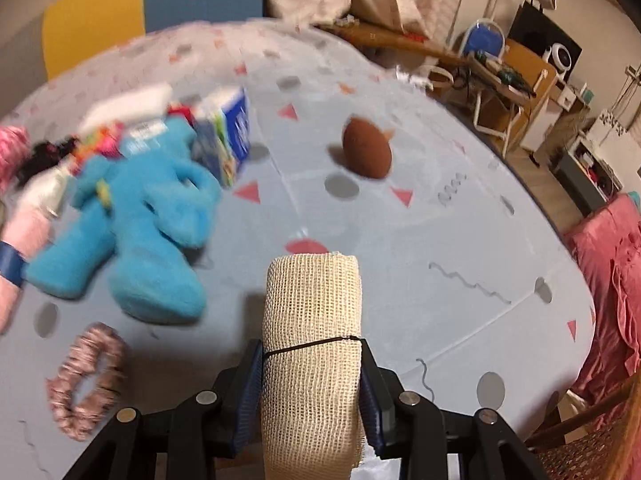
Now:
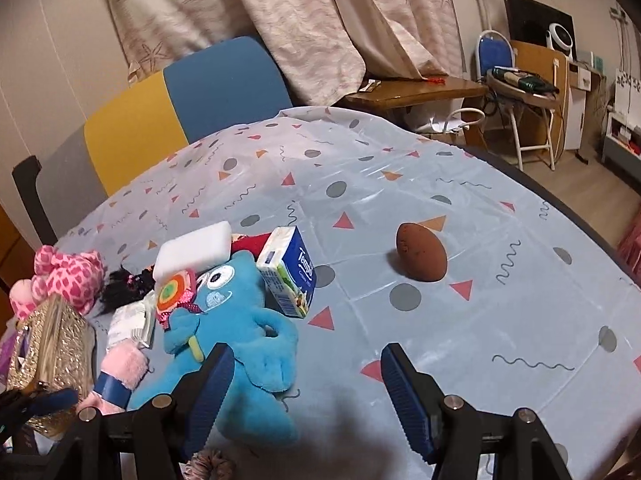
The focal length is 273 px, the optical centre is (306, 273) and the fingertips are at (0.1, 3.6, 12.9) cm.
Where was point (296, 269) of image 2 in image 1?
[233, 127]
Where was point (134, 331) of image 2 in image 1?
[44, 199]
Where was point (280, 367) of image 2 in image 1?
[194, 219]
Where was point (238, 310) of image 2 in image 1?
[160, 158]
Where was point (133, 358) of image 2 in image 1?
[36, 225]
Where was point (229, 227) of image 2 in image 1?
[169, 91]
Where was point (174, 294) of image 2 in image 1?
[95, 142]
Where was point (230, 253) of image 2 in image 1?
[164, 112]
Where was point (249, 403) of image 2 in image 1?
[153, 254]
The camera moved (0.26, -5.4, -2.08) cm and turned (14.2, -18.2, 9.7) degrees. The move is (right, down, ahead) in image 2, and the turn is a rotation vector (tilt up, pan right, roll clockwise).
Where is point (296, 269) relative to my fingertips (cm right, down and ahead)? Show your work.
Same point in image 1: (233, 127)
Lens distortion: too large to triangulate
Depth ≈ 24.3 cm
Right of the camera = (x - centre x) · depth / focal length = (296 - 306) · 24.3 / 273 = -0.9 cm
Down from the camera = (y - centre y) · depth / focal length = (269 - 273) · 24.3 / 273 = -0.4 cm
Offset = (right, down, depth) - fingertips = (-0.9, -0.4, 24.3) - (0.1, 3.6, 12.9) = (-1.0, -4.0, 11.4) cm
Would closing now pinch that exact spot? no
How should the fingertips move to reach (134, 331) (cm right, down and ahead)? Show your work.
Same point in image 1: (44, 199)
Lens distortion: too large to triangulate
Depth ≈ 28.3 cm
Right of the camera ≈ -21.2 cm
Down from the camera ≈ 7.2 cm
Offset = (right, down, depth) - fingertips = (-21.2, 7.2, 28.3) - (0.1, 3.6, 12.9) = (-21.3, 3.6, 15.4) cm
Would closing now pinch that exact spot? no
